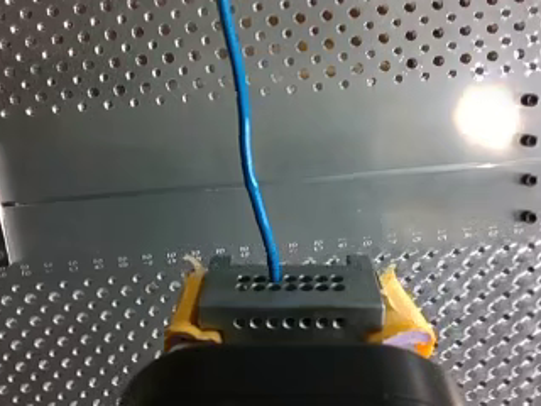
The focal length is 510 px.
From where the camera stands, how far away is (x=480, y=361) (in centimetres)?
43.0

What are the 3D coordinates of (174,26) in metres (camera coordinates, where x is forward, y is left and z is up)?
(0.381, 0.070, 0.130)

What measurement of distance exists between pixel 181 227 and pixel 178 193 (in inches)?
1.09

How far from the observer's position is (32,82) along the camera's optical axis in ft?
1.283

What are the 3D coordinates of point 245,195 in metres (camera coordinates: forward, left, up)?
(0.404, 0.019, 0.006)

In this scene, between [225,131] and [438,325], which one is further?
[438,325]

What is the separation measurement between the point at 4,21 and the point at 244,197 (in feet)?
0.715

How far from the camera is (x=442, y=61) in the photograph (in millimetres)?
383

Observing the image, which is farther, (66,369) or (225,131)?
(66,369)

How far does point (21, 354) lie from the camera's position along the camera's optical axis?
43.4cm

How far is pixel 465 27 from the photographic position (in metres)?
0.376

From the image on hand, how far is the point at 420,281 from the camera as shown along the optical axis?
414mm

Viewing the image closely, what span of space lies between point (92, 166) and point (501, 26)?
32.6cm

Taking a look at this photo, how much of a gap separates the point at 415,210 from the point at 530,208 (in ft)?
0.296

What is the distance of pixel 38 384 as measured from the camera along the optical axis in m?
0.439

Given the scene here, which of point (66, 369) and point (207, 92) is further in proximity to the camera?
point (66, 369)

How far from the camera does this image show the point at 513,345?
0.423 m

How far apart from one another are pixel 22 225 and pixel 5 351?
112mm

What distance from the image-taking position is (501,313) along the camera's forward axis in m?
0.418

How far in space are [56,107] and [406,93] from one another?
0.267m

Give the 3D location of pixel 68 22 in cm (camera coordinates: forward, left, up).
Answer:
(38.2, 14.8, 13.2)
